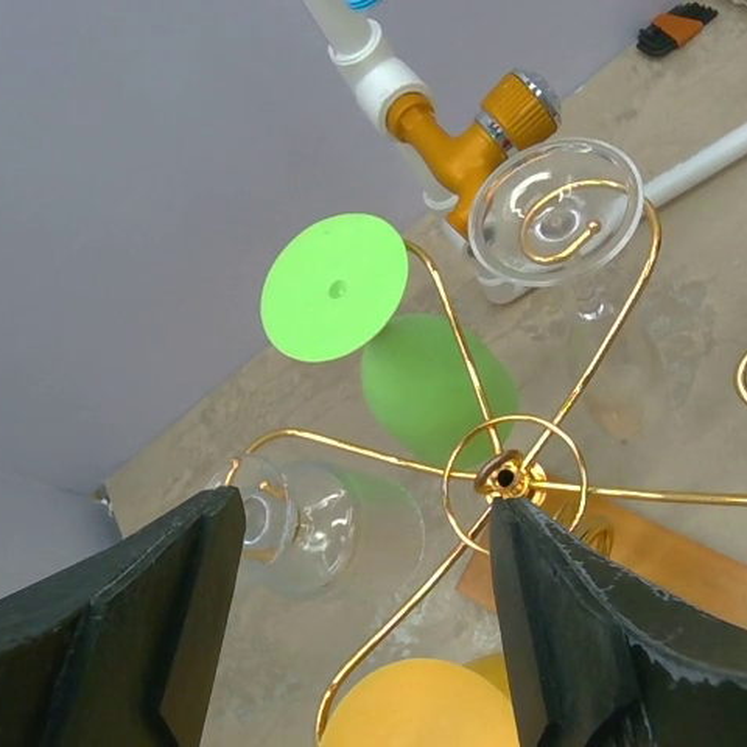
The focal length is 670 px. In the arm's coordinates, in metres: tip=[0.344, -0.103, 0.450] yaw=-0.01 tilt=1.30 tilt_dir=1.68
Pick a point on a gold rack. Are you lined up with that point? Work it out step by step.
Gold rack: at (503, 475)
Going straight down, the gripper lands at: (613, 628)
Offset right in the picture ≈ 0.005 m (as if seen from straight overhead; perspective puts the point's pixel left of the landing spot)
Offset up in the picture ≈ 0.032 m
Picture right, in the arm's axes = (cos(yaw), sin(yaw)) = (cos(-0.01), sin(-0.01)) = (1.000, -0.010)
Picture up, in the arm's axes = (-sin(yaw), cos(yaw)) = (0.010, 1.000)
Move = offset right · picture right + offset up · picture up = 0.005 · (1.000, -0.010) + 0.032 · (0.010, 1.000) = (0.005, 0.032) m
Target = tip + move = (0.344, -0.103) + (0.005, 0.032) = (0.349, -0.071) m
Length of the move = √(0.005² + 0.032²) = 0.032 m
Lined up (within 0.02 m)? 0.032 ≥ 0.02, so no
